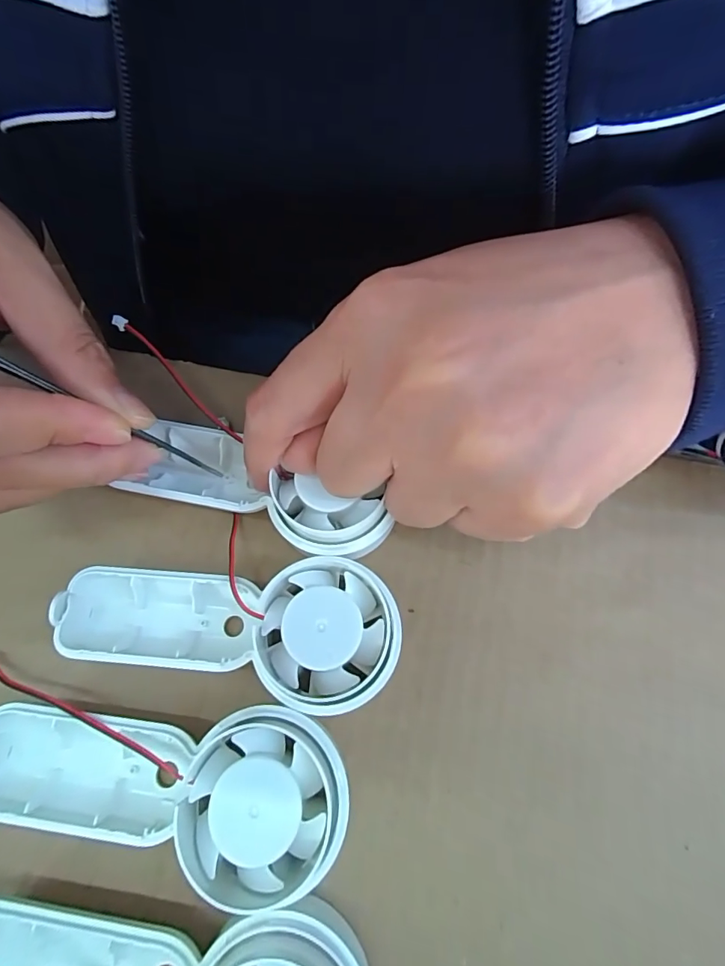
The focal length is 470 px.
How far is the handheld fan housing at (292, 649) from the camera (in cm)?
15.4
